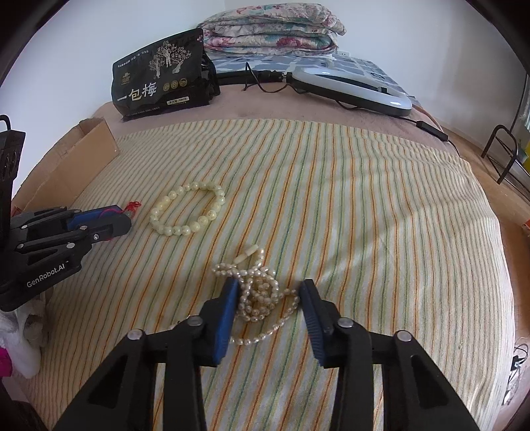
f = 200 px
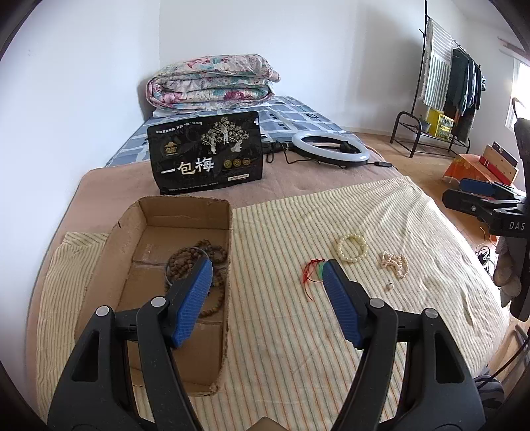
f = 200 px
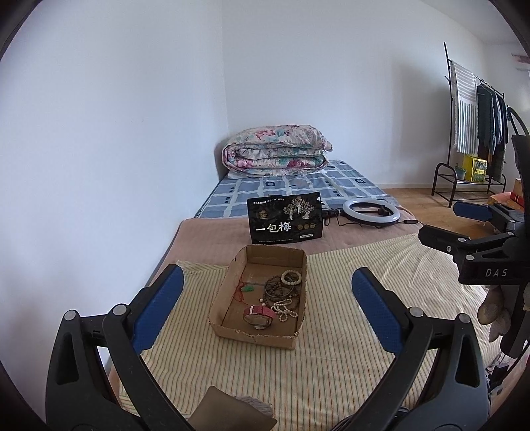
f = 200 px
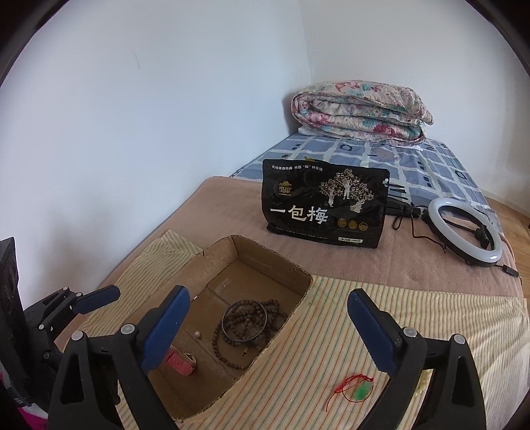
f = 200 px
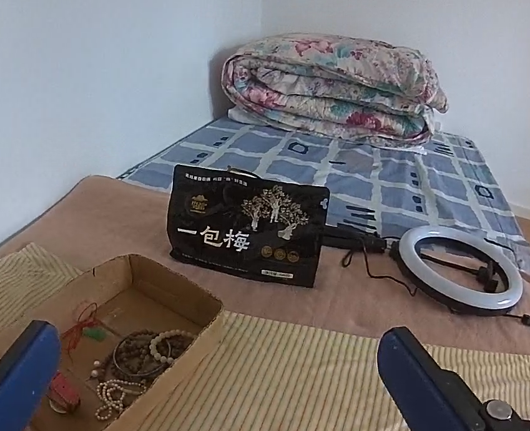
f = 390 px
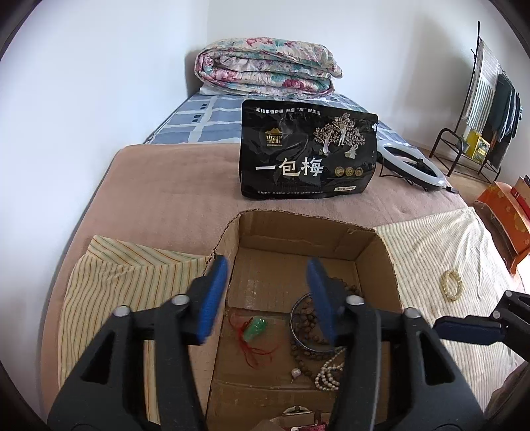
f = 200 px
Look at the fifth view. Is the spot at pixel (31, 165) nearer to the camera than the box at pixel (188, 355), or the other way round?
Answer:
the box at pixel (188, 355)
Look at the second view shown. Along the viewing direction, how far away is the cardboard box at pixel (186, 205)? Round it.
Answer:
30cm
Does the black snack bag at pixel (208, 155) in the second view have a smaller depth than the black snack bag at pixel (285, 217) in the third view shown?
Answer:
yes
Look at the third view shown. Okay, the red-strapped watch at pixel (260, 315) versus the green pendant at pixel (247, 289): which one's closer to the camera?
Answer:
the red-strapped watch
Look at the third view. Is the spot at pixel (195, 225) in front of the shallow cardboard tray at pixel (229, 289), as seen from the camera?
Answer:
no
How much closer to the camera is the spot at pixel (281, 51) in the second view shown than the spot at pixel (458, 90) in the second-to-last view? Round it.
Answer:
23cm
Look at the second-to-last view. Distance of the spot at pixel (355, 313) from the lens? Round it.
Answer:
53cm
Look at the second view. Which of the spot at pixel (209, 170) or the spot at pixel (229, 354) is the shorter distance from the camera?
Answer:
the spot at pixel (229, 354)
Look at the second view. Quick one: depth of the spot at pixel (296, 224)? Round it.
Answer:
35cm
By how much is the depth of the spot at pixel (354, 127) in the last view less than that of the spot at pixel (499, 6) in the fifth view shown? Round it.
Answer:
94cm
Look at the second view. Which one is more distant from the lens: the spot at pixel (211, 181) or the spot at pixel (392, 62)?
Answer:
the spot at pixel (392, 62)
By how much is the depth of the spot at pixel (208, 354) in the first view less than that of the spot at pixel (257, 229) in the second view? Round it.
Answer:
28cm
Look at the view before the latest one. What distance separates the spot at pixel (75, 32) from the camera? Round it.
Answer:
63cm
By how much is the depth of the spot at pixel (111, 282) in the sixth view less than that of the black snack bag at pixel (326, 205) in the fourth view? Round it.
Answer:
18cm
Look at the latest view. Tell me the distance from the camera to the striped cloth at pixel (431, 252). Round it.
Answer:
26cm
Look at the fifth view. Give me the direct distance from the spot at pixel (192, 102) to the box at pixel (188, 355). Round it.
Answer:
96cm
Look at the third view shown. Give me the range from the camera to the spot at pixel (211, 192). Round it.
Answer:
121cm
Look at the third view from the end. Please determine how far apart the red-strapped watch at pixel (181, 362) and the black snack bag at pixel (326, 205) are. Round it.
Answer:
34cm
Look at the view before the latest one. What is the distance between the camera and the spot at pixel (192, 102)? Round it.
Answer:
118cm
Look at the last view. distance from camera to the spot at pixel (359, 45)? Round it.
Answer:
105cm
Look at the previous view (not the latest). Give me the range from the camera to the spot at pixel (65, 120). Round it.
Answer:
68cm
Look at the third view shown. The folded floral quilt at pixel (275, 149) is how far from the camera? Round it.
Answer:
131cm
